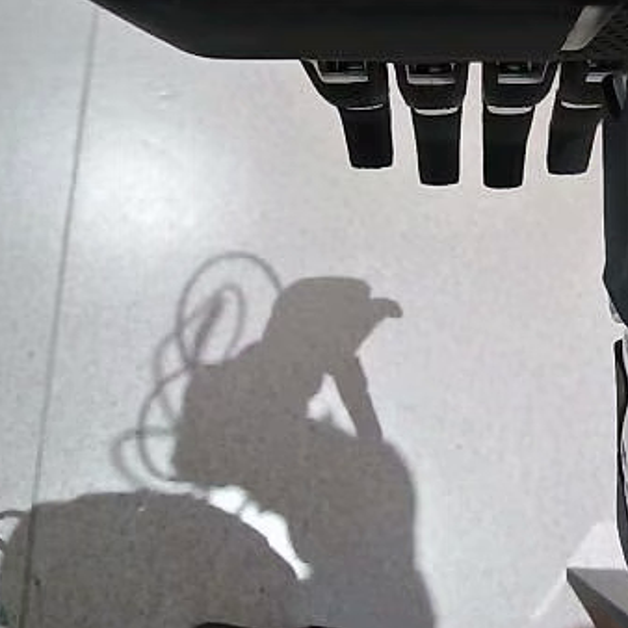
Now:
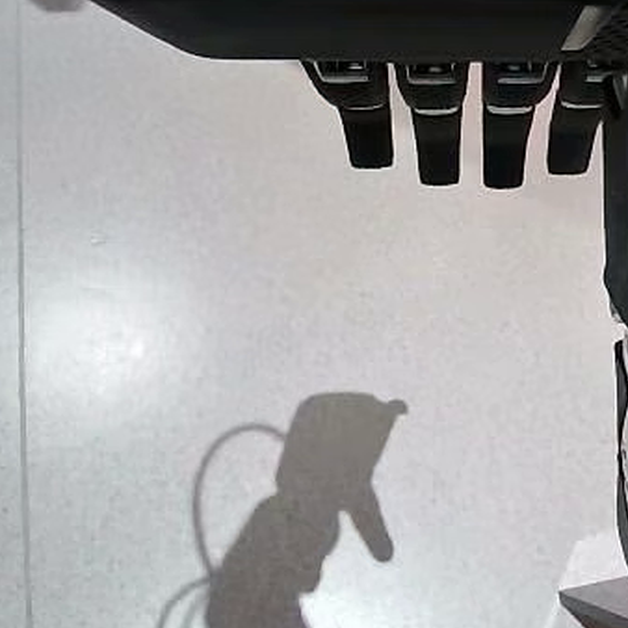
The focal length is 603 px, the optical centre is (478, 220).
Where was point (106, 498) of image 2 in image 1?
[133, 366]
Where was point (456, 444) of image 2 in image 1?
[493, 395]
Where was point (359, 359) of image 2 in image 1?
[411, 283]
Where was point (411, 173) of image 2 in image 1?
hidden
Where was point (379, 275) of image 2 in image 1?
[448, 200]
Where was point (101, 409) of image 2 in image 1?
[142, 273]
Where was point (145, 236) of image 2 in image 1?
[215, 102]
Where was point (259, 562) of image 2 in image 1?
[274, 465]
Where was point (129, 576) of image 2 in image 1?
[143, 449]
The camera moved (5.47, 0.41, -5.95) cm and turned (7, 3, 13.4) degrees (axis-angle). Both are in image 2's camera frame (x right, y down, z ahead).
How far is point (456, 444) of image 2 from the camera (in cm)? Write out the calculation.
Same point in image 1: (493, 395)
Lens distortion: small
Corrected for the turn = (493, 395) rotated by (-7, -3, -13.4) degrees = (512, 472)
Parallax in x = 512 - 456 = 56 px
Pixels from centre = 512 - 478 = 34 px
Depth = (focal length × move right - pixels from centre × move ahead) / parallax = (603 × 5.47 - 34 × (-5.95)) / 56 = (3298.41 - (-202.3)) / 56 = 3500.71 / 56 = 62.5 cm
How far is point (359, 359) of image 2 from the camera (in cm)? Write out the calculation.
Same point in image 1: (411, 283)
Lens distortion: small
Corrected for the turn = (411, 283) rotated by (-7, -3, -13.4) degrees = (403, 377)
Parallax in x = 403 - 359 = 44 px
Pixels from centre = 403 - 478 = -75 px
Depth = (focal length × move right - pixels from centre × move ahead) / parallax = (603 × 5.47 - (-75) × (-5.95)) / 44 = (3298.41 - 446.25) / 44 = 2852.16 / 44 = 64.8 cm
